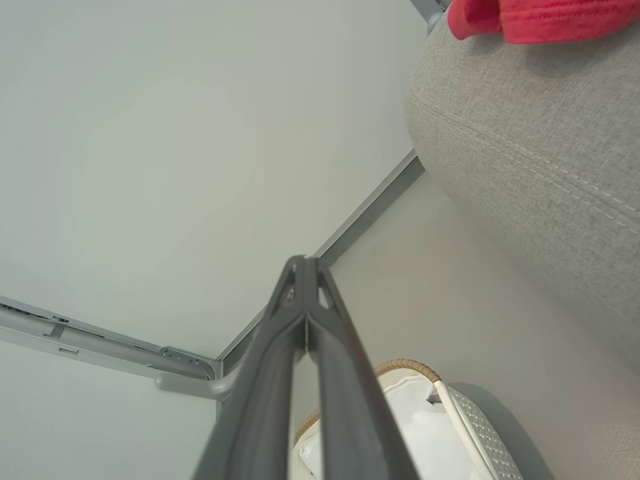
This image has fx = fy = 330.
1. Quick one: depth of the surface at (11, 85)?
46.1 centimetres
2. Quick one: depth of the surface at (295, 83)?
58.0 centimetres
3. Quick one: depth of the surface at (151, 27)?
47.9 centimetres
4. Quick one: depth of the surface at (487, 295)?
53.5 centimetres
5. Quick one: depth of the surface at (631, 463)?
33.9 centimetres
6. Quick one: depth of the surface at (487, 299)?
53.2 centimetres
